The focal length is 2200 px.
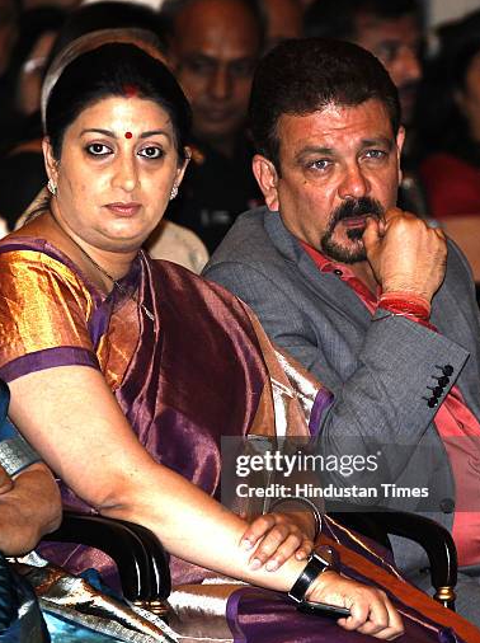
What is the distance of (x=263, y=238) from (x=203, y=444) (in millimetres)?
958

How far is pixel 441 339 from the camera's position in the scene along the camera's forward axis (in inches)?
196

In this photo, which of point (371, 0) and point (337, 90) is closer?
point (337, 90)

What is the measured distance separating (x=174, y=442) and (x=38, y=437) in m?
0.39

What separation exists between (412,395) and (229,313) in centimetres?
45

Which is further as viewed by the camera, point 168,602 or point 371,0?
point 371,0

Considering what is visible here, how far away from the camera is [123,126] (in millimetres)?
4549

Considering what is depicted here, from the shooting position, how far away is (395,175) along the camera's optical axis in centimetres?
545

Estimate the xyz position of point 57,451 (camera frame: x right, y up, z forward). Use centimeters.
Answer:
(-35, -25, 421)

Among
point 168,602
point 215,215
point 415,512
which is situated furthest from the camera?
point 215,215

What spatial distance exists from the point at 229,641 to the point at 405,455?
0.93 meters

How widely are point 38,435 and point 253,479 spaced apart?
24.6 inches

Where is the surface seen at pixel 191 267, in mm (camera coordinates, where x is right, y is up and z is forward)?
(-139, 153, 6241)

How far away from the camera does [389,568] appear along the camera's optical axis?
4783 mm

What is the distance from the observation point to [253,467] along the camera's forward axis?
467 centimetres

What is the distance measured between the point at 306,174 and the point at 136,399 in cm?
105

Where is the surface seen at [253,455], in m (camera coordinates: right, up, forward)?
(0.03, -0.29, 4.70)

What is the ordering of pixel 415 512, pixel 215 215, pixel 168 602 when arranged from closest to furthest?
1. pixel 168 602
2. pixel 415 512
3. pixel 215 215

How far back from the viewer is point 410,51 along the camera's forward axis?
885cm

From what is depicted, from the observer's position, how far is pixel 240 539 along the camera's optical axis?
420 cm

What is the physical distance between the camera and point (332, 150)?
531cm

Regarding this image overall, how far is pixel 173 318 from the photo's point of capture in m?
4.77
